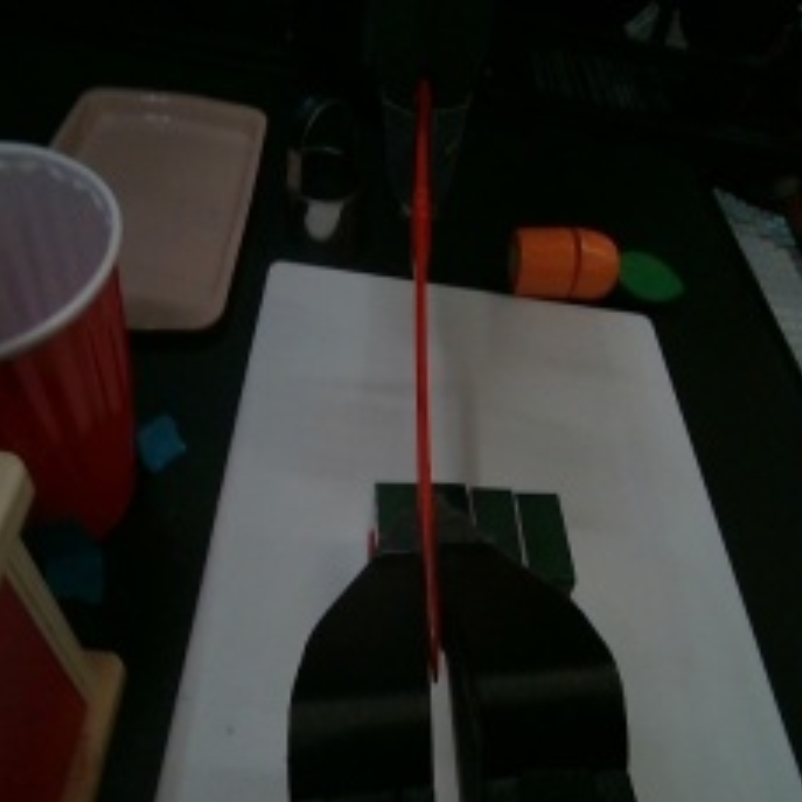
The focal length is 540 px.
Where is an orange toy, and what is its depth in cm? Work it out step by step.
Location: (565, 257)
Edges: (513, 264), (618, 264)
Apparent span = 618 - 513 = 105 px
True span ≈ 7.7 cm
Distance from the camera = focal length × true span / apparent span = 540 × 7.7 / 105 = 39.6 cm
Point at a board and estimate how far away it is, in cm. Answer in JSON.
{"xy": [327, 404], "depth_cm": 30.9}
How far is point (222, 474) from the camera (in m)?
0.276
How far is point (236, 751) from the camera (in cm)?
20.8
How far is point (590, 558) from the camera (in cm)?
27.5
